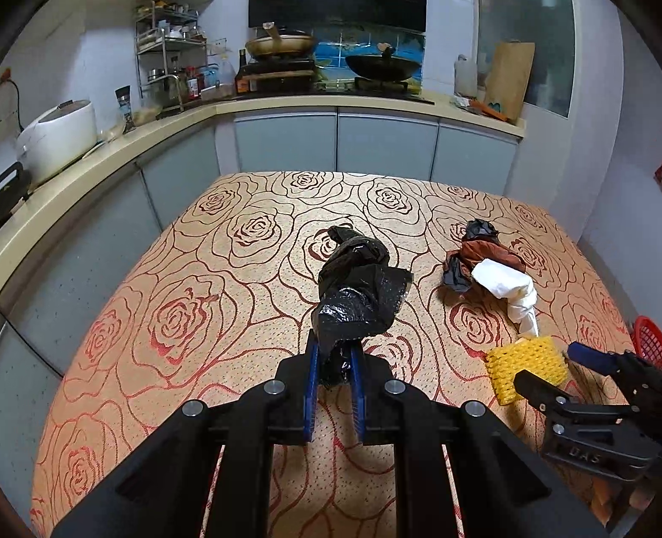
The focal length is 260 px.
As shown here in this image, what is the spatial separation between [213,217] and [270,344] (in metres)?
0.221

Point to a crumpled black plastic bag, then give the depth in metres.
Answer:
(355, 289), 0.108 metres

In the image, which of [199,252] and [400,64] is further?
[400,64]

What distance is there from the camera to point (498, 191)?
3.053 feet

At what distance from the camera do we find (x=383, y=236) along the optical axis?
293 mm

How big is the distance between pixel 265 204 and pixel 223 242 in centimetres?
9.4

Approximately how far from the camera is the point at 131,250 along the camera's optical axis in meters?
0.438

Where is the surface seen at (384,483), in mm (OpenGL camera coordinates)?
(32, -125, -113)

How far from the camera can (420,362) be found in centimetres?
17.7

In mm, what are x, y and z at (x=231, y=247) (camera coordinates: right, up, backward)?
(-111, 25, -277)

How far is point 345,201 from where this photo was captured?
35.5cm

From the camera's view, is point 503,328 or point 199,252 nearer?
point 503,328

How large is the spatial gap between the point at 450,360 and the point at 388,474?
0.319 feet

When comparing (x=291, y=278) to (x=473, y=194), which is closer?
(x=291, y=278)

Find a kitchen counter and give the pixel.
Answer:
(120, 143)

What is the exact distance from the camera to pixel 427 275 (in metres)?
0.246

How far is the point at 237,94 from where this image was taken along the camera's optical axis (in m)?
1.029

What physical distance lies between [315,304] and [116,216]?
464mm

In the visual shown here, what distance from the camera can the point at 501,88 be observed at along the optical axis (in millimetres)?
738

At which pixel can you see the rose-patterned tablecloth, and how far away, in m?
(203, 289), 0.229 m
